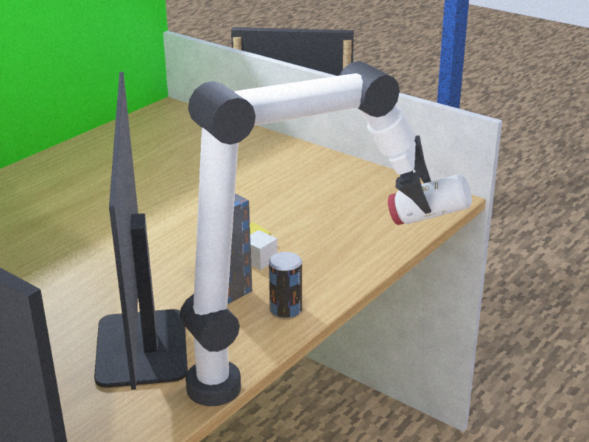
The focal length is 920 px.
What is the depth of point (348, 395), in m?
2.79
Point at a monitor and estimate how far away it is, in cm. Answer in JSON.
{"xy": [134, 282], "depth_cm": 162.7}
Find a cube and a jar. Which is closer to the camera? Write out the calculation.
Cube: at (262, 249), depth ≈ 198.5 cm
Jar: at (436, 198), depth ≈ 171.3 cm
Depths: 171.3 < 198.5
Closer: jar
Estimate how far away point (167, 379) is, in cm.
167.6
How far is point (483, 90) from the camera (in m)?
4.91
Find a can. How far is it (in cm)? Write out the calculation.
Position in the image: (285, 284)
Edge pixels: (284, 252), (286, 318)
Size in the image = sqrt((286 - 284)^2 + (318 - 252)^2) = 66 px
Real size ≈ 13.4 cm
Distance = focal length * real size / size in the image = 920 * 13.4 / 66 = 186.8 cm
